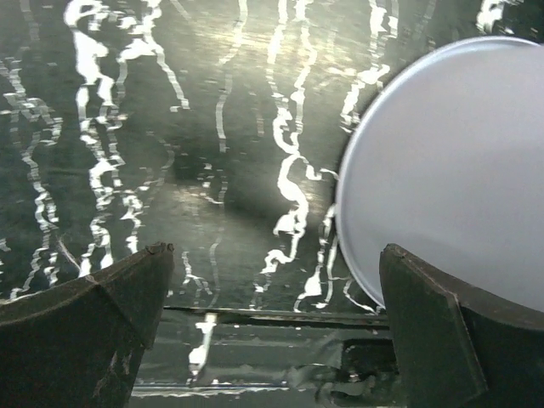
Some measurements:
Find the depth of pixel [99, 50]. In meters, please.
0.246 meters
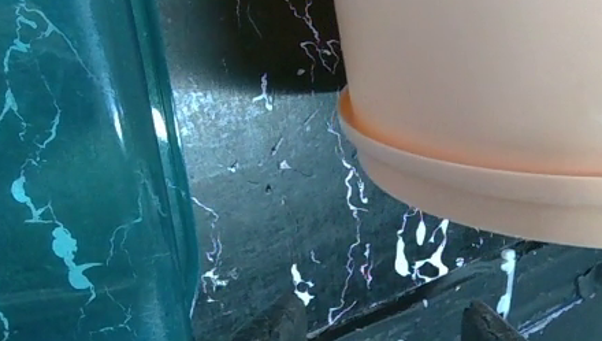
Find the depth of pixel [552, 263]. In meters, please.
0.407 meters
